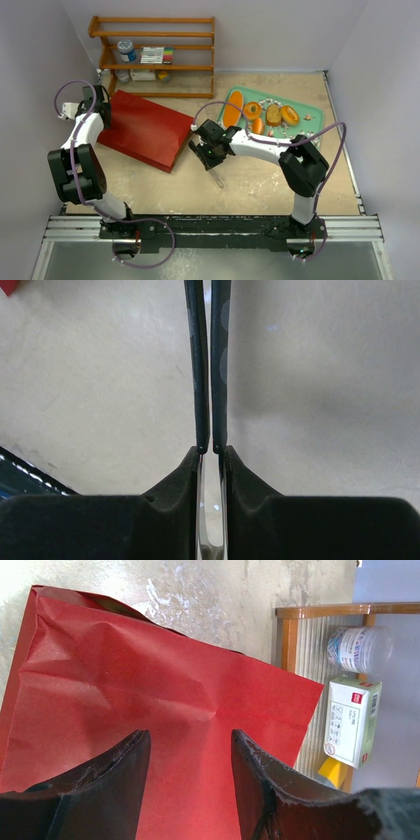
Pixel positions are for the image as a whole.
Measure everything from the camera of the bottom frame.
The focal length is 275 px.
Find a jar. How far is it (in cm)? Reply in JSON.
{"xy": [363, 649], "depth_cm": 31.4}
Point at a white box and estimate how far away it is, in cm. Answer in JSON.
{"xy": [350, 722], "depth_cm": 35.6}
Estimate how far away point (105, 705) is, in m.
0.15
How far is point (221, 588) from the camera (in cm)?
26.7
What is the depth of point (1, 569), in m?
0.17
